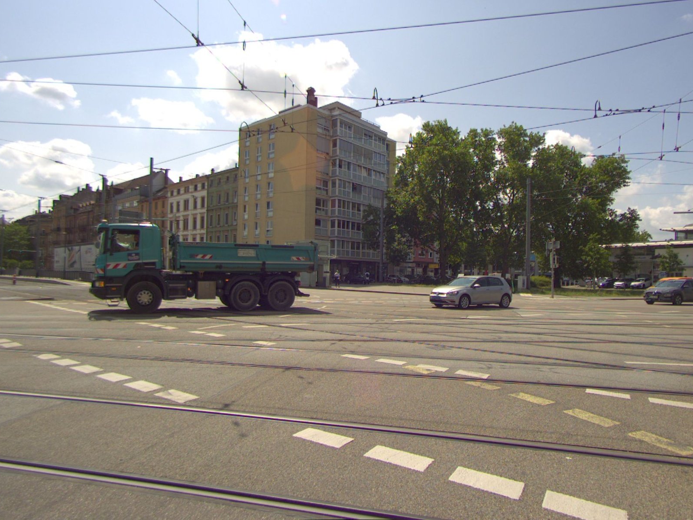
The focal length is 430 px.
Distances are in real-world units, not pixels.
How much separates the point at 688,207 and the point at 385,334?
31.0 meters

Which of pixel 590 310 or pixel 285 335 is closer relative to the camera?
pixel 285 335

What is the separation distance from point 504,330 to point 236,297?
35.0 feet

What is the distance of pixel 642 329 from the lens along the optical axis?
1131 cm

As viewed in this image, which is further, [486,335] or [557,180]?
[557,180]

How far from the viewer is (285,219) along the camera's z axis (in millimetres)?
58759

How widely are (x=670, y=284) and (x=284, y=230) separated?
1723 inches

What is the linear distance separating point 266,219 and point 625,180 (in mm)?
48417

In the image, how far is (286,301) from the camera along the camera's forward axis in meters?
16.1

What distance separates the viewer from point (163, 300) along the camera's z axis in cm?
1427

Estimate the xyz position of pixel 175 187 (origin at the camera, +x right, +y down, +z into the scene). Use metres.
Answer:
(-32.01, -12.92, 80.19)

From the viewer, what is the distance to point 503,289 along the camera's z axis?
64.7 ft

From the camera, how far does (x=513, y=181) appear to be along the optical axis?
5724 centimetres

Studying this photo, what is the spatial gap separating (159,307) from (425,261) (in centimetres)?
6899

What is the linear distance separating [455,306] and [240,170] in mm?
55016

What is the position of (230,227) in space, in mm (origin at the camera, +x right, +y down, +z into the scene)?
(-18373, -4940, 67672)

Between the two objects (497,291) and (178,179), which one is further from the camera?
(178,179)

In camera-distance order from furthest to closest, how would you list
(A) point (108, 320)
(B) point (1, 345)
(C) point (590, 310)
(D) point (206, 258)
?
(C) point (590, 310)
(D) point (206, 258)
(A) point (108, 320)
(B) point (1, 345)

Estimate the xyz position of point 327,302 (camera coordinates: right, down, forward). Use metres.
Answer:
(-0.81, 1.76, 18.49)

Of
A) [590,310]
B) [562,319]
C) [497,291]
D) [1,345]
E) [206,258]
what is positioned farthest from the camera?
[497,291]

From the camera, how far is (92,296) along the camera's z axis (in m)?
19.7

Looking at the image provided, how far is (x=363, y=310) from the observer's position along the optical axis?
49.1ft

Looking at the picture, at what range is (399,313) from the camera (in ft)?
46.8
